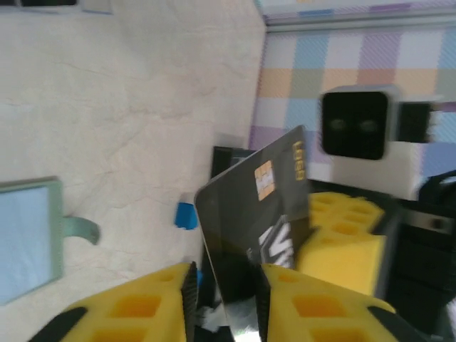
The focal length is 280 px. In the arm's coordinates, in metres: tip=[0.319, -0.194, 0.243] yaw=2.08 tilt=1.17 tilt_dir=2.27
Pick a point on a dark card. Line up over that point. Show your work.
Dark card: at (256, 214)
Going straight down, the gripper lands at: (226, 277)
Gap right in the picture ≈ 0.014 m
Gap up in the picture ≈ 0.019 m
Picture right, in the arm's axes = (cos(yaw), sin(yaw)) = (cos(2.08), sin(2.08)) = (-0.487, 0.873)
Picture up, in the arm's axes = (-sin(yaw), cos(yaw)) = (-0.873, -0.487)
Move = gap right * picture right + gap up * picture up = 0.014 * (-0.487, 0.873) + 0.019 * (-0.873, -0.487) = (-0.023, 0.003) m
New position = tip + move = (0.319, -0.194) + (-0.023, 0.003) = (0.296, -0.191) m
Length of the move = sqrt((-0.023)^2 + 0.003^2) = 0.023 m
Lined up before moving (within 0.02 m)? 0.023 >= 0.02, so no
